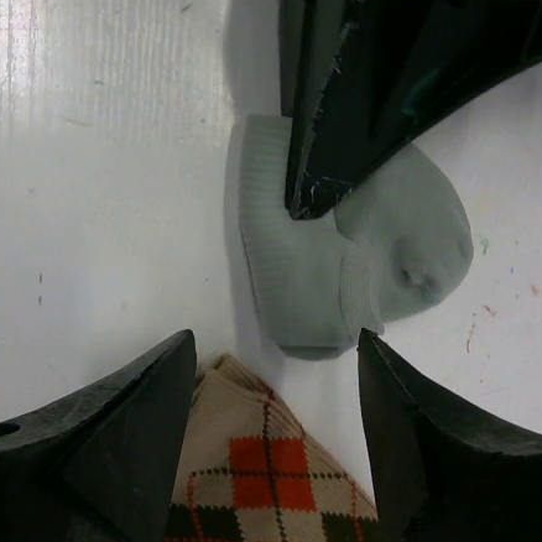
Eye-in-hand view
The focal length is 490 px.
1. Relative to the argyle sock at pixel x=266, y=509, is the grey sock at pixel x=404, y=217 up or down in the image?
Up.
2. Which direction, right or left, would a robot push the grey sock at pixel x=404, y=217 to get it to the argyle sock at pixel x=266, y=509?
Left.
